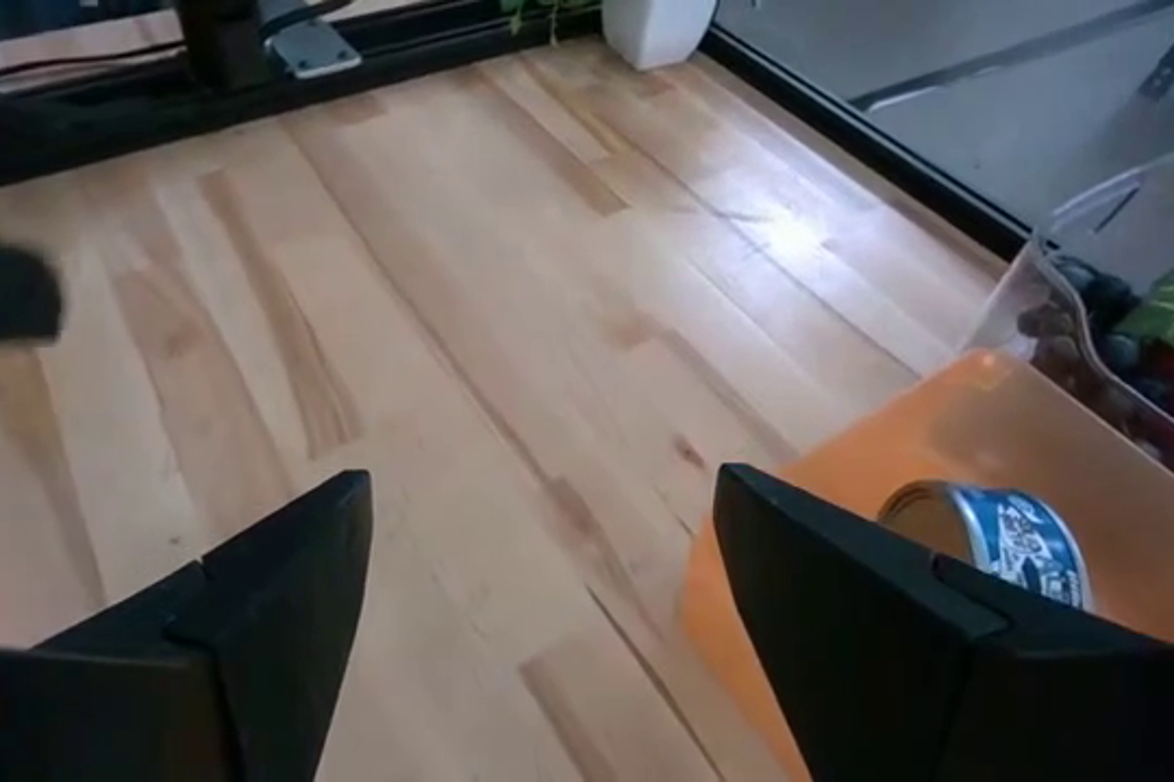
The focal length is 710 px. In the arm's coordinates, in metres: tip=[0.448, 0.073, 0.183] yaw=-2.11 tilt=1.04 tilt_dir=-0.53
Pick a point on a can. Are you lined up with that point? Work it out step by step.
Can: pixel (996, 528)
Going straight down, the gripper lands at: (527, 762)
Gap right in the picture ≈ 0.155 m
Gap up in the picture ≈ 0.055 m
Picture right, in the arm's axes = (cos(yaw), sin(yaw)) = (cos(-2.11), sin(-2.11)) = (-0.513, -0.858)
Picture up, in the arm's axes = (-sin(yaw), cos(yaw)) = (0.858, -0.513)
Move = gap right · picture right + gap up · picture up = 0.155 · (-0.513, -0.858) + 0.055 · (0.858, -0.513) = (-0.032, -0.161) m
Goal = tip + move = (0.448, 0.073) + (-0.032, -0.161) = (0.416, -0.088) m
Length of the move = √((-0.032)² + (-0.161)²) = 0.164 m
Lined up (within 0.02 m)? 0.164 ≥ 0.02, so no
